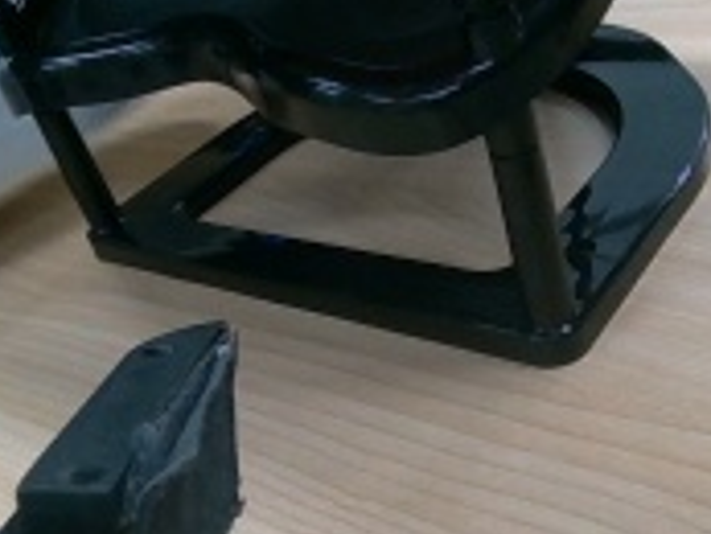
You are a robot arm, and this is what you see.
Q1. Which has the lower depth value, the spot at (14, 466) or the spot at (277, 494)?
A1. The spot at (277, 494).

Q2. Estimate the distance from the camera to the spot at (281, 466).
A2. 29.3 cm.

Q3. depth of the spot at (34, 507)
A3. 6.9 cm.

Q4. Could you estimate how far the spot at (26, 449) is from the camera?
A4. 34.2 cm.

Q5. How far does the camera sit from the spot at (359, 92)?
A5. 25.5 cm.

